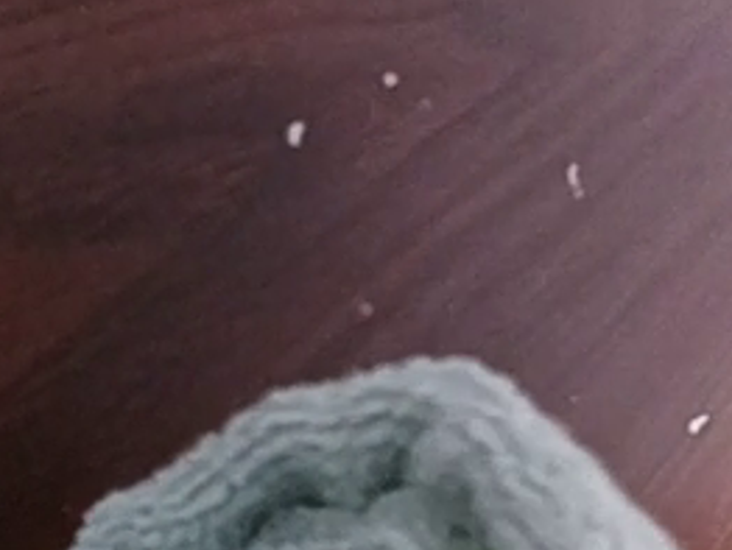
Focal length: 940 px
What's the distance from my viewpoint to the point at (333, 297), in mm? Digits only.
127

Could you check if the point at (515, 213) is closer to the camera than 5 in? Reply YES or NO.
NO.

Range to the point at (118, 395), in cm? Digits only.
10.2

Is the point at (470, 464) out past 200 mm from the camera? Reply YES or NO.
NO.

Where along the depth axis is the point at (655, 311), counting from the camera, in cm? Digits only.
19.0

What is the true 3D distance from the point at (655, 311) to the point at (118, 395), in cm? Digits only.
12.5

